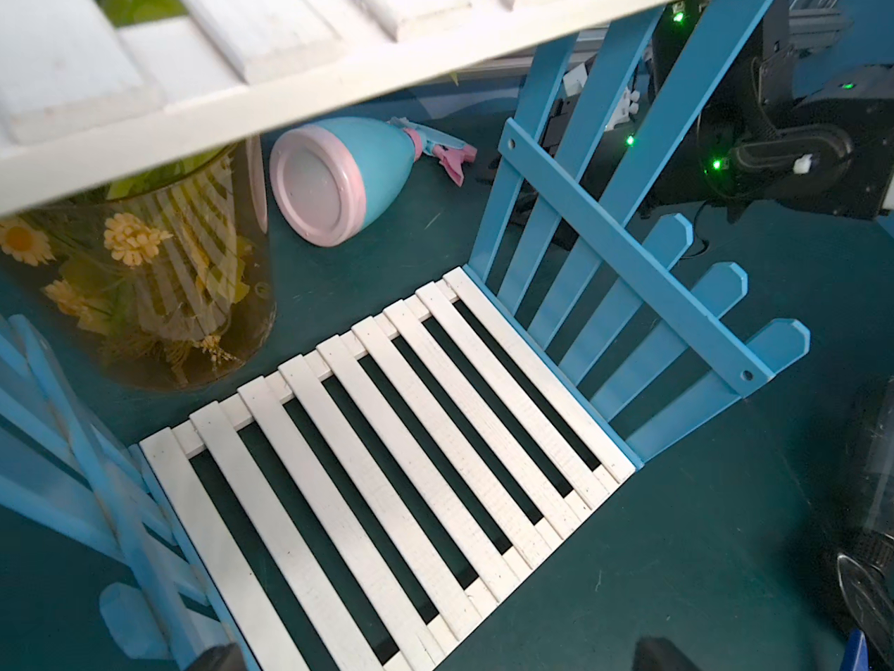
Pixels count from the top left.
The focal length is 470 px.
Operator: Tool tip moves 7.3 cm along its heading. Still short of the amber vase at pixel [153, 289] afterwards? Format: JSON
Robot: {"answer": true}
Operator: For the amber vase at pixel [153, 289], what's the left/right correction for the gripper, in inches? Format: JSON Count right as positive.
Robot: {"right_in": -5.8}
